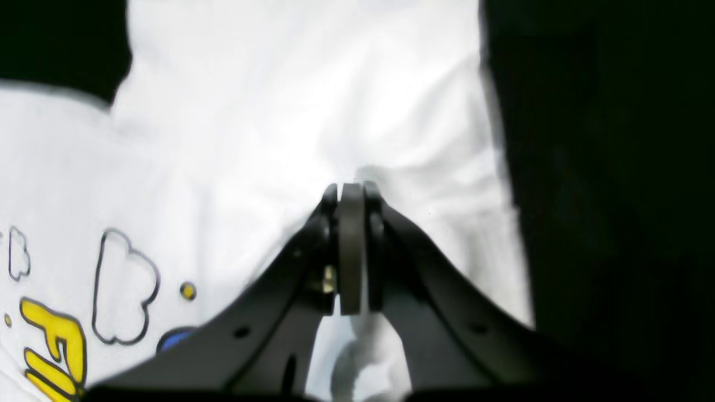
The t-shirt @ (280, 112) — depth? Reply in plain English. That's 15.2cm.
Distance of the spot at (295, 88) from the lens? Reply in plain English. Its depth is about 14.9cm.
Q: distance between the spot at (411, 198) and the spot at (596, 44)? Reply in plain English. About 9.8cm, straight-line.
